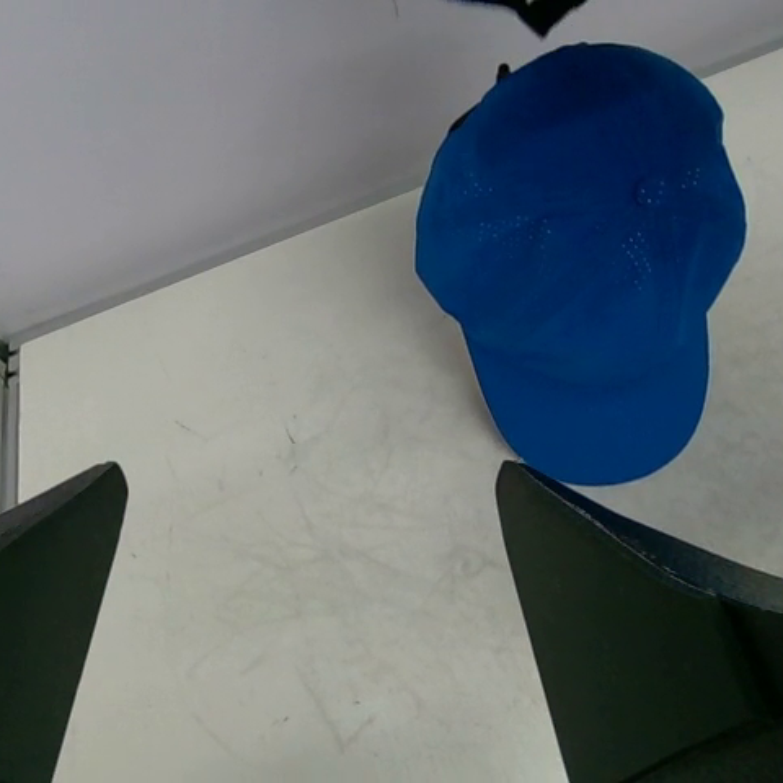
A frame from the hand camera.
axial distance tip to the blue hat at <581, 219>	19.4 cm.
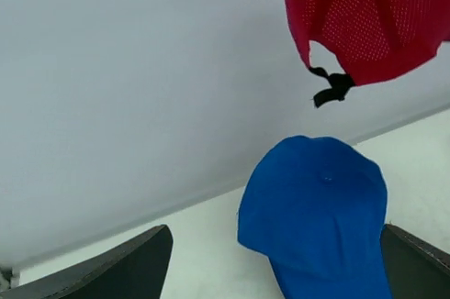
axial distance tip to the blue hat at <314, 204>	16.3 cm.
